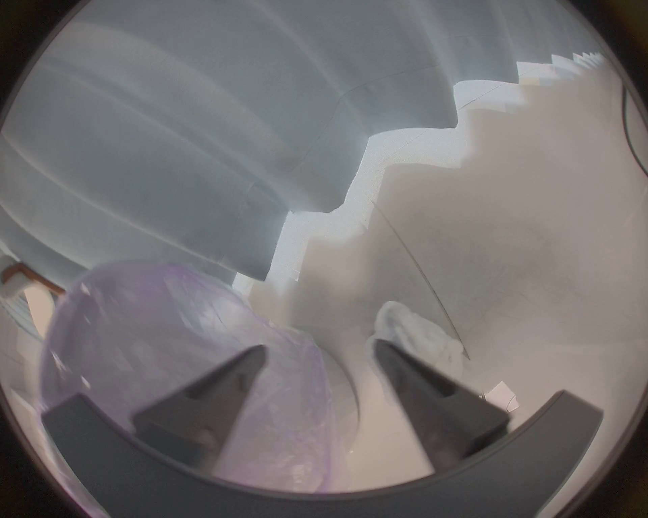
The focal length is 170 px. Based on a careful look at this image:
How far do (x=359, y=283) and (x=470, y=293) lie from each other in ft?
0.426

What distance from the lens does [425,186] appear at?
211 millimetres

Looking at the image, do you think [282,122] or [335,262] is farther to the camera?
[335,262]

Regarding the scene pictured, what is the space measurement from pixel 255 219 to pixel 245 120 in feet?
0.561

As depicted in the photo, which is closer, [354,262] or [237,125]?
[237,125]

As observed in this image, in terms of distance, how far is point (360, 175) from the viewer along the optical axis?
0.302m

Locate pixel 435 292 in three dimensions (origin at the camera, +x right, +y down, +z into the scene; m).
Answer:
(0.117, 0.036, 0.162)

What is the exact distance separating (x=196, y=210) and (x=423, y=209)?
1.021 feet

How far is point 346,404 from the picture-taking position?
16.8cm

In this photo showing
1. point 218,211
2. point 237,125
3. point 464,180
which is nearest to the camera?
point 237,125

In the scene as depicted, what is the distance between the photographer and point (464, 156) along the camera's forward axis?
0.183 m

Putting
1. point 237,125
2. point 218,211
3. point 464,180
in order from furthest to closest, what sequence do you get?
point 218,211
point 464,180
point 237,125

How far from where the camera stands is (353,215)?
0.903 feet

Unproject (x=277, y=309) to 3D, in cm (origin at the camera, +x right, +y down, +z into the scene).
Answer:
(-8.3, 9.1, 30.0)

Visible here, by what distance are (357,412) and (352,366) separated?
56 mm

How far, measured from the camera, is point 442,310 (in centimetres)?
15.2

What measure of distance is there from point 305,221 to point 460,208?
269mm

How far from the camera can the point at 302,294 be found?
277 mm

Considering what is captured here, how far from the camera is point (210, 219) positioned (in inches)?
9.03

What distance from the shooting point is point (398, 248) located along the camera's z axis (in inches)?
8.18

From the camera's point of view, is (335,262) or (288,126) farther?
(335,262)

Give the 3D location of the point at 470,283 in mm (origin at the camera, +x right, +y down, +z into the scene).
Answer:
(147, 25, 142)

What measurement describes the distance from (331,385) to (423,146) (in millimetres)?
381
